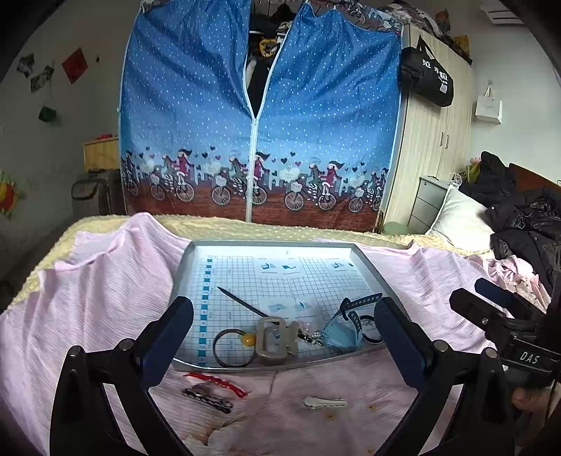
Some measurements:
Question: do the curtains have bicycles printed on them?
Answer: Yes, there's a row of bicycles along the lower part.

Question: Compare the depth of the yellow bead at (249,340) and the spot at (146,192). Which is farther?
Answer: spot at (146,192)

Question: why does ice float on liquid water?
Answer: Ice is less dense than liquid water because its molecules spread out as it freezes.

Question: the depth at the dark stick at (242,302), in inches?
Answer: 12.2

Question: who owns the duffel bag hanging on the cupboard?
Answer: can't tell from the photo

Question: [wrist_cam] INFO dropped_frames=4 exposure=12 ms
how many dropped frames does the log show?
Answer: 4 frames

Question: Guess how far the tray at (182,277) is from the lens. Give it in inches.
Answer: 12.4

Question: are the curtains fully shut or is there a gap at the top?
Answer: gap at the top

